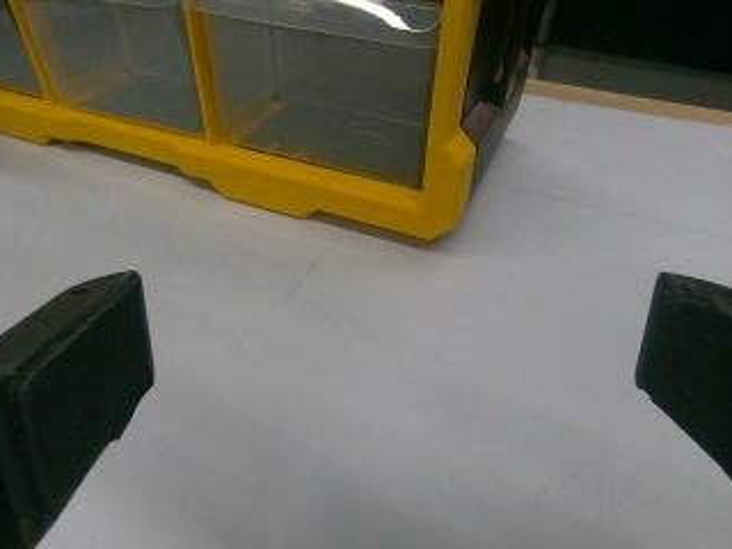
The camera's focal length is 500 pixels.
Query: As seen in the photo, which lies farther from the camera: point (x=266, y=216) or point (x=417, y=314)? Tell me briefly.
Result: Point (x=266, y=216).
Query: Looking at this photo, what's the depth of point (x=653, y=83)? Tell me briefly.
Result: Somewhere near 1075 millimetres.
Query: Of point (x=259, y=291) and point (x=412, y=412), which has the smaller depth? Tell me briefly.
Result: Point (x=412, y=412) is closest.
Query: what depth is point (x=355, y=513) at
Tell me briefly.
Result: Looks like 145 millimetres.
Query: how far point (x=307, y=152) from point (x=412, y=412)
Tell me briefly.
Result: It's about 136 millimetres.
